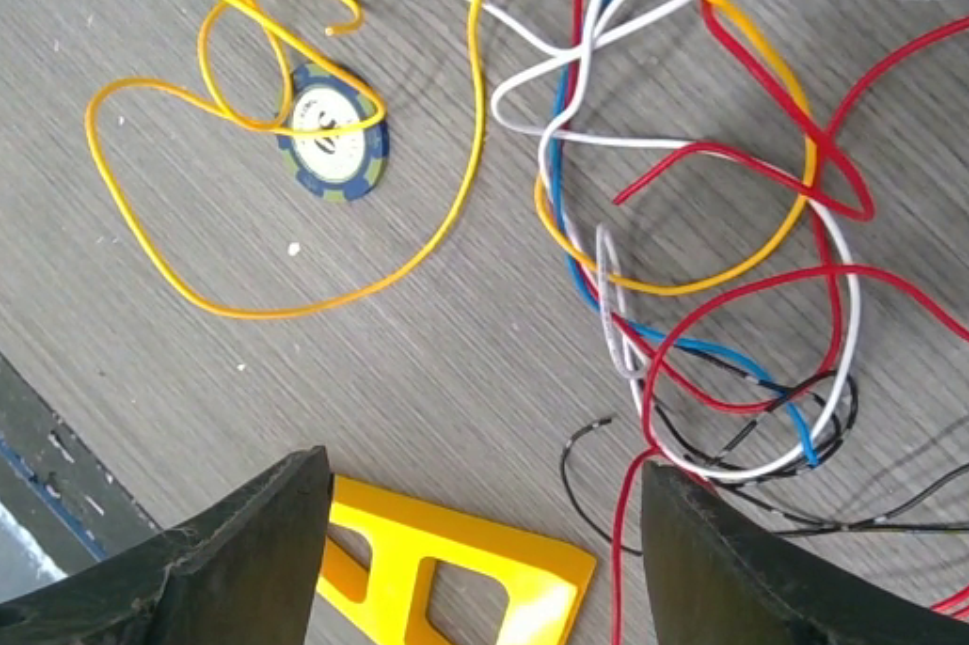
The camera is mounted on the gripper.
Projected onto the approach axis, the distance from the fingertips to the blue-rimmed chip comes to 120 millimetres.
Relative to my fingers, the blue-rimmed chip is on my left.
